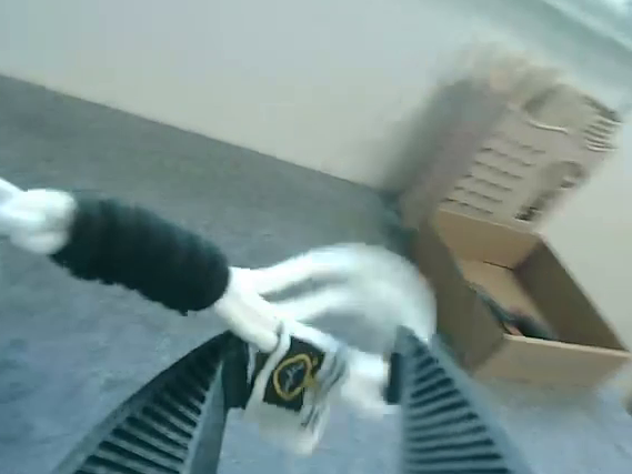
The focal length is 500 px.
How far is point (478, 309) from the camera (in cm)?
43.8
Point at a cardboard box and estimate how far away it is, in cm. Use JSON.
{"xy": [519, 359], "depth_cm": 42.2}
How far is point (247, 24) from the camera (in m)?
0.463
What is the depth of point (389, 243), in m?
0.515
